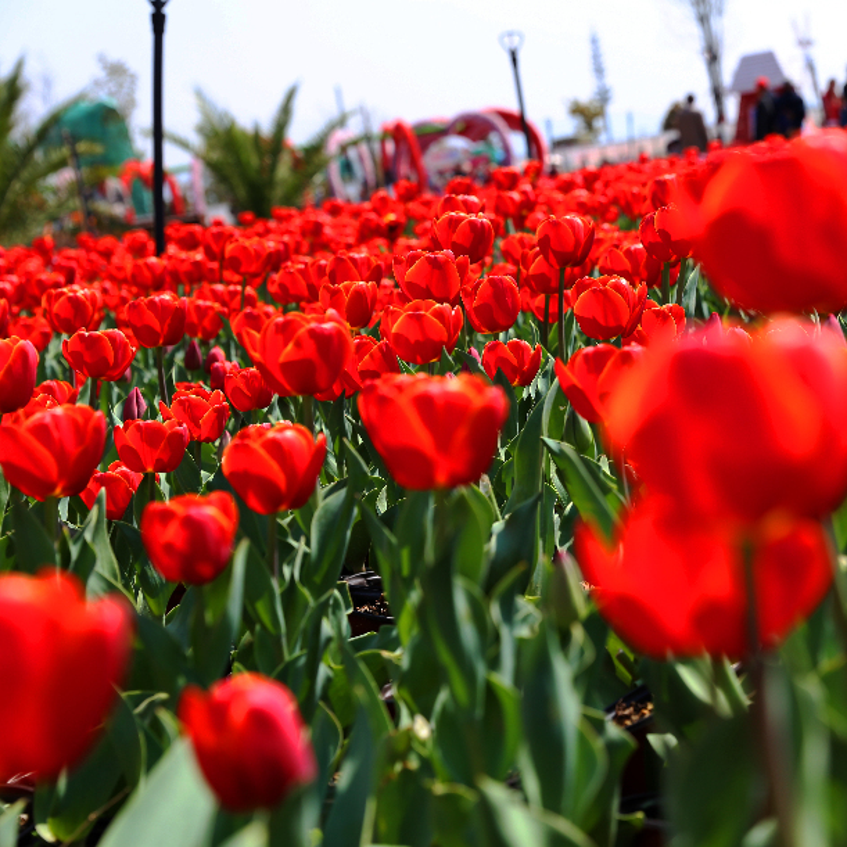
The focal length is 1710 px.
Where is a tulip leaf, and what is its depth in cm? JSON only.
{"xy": [587, 485], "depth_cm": 72.8}
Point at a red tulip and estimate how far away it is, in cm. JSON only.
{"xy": [753, 411], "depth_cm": 42.1}
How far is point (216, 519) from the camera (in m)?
0.663
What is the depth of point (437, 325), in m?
0.950
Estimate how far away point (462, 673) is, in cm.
60.4
